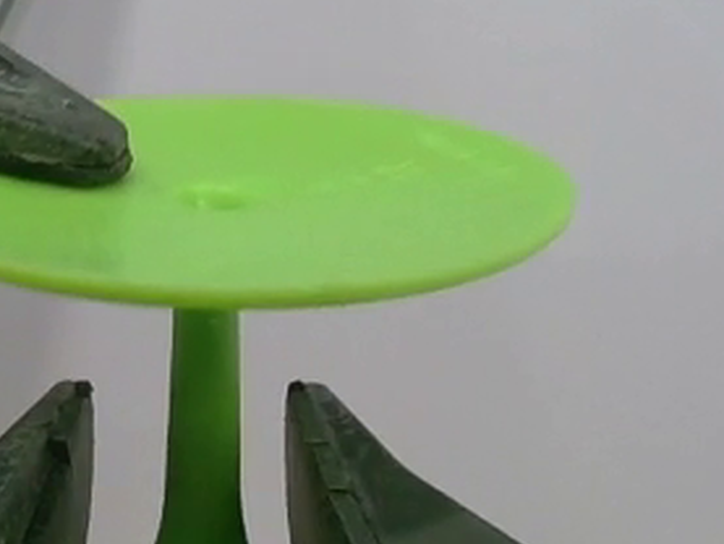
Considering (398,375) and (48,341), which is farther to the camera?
(48,341)

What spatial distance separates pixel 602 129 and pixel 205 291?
1.459ft

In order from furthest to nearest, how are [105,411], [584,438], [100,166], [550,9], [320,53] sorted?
[105,411]
[320,53]
[550,9]
[584,438]
[100,166]

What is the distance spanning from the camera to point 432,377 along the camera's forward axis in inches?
20.65

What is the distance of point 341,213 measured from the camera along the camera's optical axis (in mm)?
98

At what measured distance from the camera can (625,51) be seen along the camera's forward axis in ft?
1.643

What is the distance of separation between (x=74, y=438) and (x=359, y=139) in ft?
0.162

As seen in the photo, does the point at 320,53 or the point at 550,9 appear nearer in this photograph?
the point at 550,9

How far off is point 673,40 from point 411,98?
134mm

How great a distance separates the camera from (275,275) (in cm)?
8.0

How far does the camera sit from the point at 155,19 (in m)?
0.678

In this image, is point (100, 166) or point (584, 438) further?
point (584, 438)

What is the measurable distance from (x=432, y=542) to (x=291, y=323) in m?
0.484

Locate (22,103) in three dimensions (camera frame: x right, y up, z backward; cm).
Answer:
(-3.7, 1.8, -10.7)

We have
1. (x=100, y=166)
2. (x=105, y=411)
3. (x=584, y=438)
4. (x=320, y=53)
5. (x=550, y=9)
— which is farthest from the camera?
(x=105, y=411)

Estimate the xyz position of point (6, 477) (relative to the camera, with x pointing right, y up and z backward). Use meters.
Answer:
(-0.036, -0.021, -0.101)

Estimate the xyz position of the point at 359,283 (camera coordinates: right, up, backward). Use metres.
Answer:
(0.000, -0.001, -0.078)

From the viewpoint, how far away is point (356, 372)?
0.547 m

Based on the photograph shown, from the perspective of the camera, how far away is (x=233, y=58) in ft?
2.077

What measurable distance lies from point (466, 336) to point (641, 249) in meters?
0.093

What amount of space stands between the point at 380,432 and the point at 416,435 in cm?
2.1

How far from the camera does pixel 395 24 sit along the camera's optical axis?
573mm

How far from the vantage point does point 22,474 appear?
10.2 cm
